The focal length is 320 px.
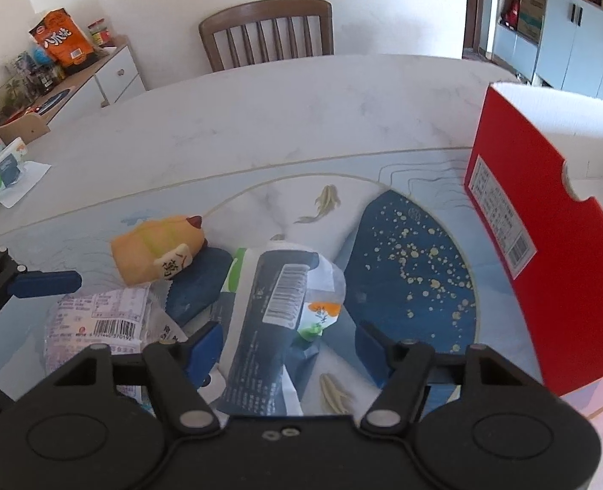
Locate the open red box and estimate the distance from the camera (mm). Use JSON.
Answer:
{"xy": [524, 240], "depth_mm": 184}

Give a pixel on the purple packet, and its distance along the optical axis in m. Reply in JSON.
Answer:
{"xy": [94, 325], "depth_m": 0.158}

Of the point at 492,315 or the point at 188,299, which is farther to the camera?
the point at 188,299

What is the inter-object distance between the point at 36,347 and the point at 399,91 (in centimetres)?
52.6

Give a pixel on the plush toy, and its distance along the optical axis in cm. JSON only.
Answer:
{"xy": [158, 252], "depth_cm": 21.2}

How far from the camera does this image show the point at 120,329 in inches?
6.34

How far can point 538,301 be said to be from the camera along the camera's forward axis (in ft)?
0.558

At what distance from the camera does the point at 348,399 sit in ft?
0.581

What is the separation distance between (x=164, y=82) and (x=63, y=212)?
3.172 feet

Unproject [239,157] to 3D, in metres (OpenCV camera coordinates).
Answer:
(-0.067, -0.096, 0.331)

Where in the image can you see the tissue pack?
(273, 304)

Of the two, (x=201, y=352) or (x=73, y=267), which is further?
(x=73, y=267)

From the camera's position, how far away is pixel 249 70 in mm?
479

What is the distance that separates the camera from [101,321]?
16.1 centimetres

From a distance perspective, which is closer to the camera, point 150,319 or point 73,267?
point 150,319

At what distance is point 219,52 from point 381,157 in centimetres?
95.0

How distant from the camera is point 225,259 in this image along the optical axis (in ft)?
0.821

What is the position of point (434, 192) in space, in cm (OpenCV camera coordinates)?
(12.2, -4.8, 27.0)

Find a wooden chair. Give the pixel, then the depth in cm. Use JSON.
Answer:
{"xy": [268, 11], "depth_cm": 85.1}

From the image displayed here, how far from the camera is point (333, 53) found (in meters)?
0.970

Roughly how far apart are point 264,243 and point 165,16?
1094 mm

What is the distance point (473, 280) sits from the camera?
214mm
